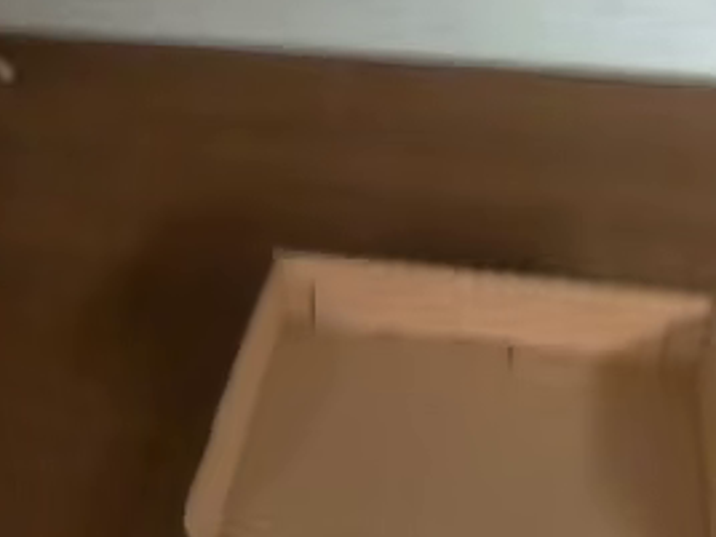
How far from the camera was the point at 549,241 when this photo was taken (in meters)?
0.49

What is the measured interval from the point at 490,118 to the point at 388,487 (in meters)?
0.25

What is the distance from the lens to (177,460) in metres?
0.46

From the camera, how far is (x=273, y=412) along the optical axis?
0.39 meters

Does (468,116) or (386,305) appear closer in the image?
(386,305)

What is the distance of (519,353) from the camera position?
0.41 meters

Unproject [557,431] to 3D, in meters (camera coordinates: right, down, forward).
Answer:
(0.088, 0.072, 0.376)

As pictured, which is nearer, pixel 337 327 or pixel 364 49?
pixel 337 327

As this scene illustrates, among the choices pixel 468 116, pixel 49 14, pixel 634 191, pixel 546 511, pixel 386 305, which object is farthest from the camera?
pixel 49 14

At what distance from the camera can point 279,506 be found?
1.182 ft

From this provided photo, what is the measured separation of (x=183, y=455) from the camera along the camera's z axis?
45.7 cm

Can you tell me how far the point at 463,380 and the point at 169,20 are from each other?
31.8 centimetres

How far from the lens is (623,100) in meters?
0.52

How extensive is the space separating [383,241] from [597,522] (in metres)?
0.21

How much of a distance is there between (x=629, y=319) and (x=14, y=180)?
0.38m

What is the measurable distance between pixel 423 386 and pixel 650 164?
8.14 inches

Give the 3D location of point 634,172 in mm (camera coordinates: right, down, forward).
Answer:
(159, -55, 499)

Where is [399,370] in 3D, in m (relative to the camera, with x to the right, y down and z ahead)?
(0.020, 0.048, 0.403)

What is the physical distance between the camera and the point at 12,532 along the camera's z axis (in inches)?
17.71

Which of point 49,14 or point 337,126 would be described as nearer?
point 337,126

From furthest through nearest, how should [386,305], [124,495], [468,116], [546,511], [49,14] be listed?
[49,14] → [468,116] → [124,495] → [386,305] → [546,511]

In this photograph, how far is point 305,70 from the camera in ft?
1.82

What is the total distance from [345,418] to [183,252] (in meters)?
0.17
